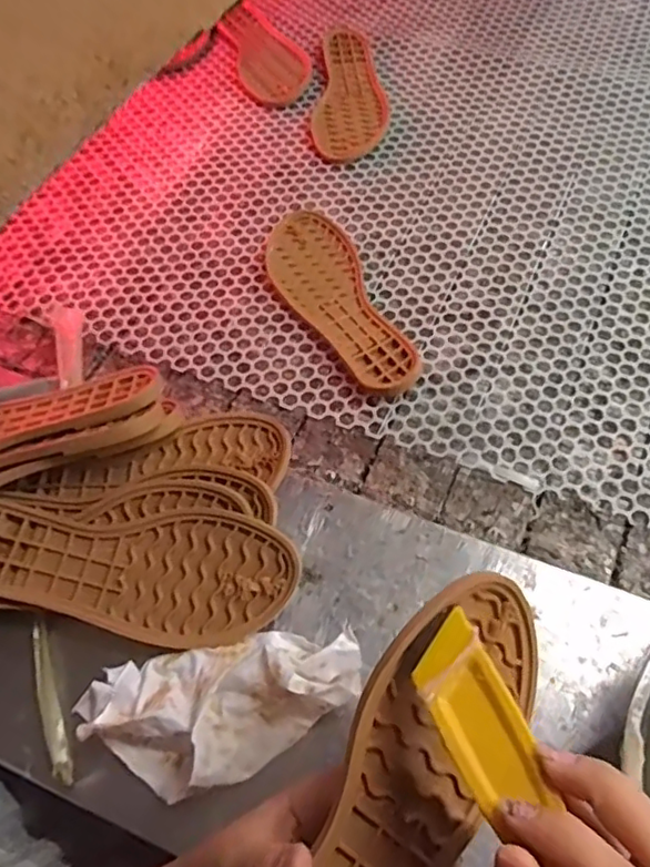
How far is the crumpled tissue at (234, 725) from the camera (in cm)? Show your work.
Opposite edges: (77, 736), (361, 676)
Physical size ~ 16.8 cm
Apparent size = sqrt((361 - 77)**2 + (736 - 676)**2) = 290 px
Focal length ~ 620 px
Distance = focal length * physical size / apparent size = 620 * 16.8 / 290 = 35.9 cm
